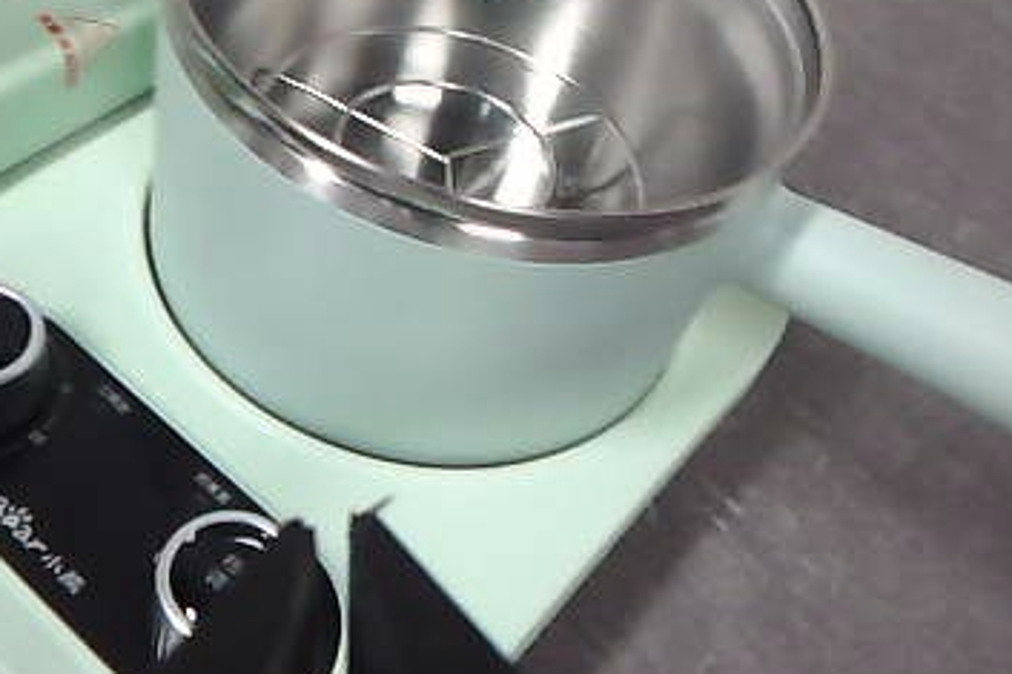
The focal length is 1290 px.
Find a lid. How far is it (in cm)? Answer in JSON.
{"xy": [471, 18], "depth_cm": 37.0}
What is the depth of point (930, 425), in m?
0.426
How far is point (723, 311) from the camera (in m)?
0.370
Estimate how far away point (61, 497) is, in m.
0.296
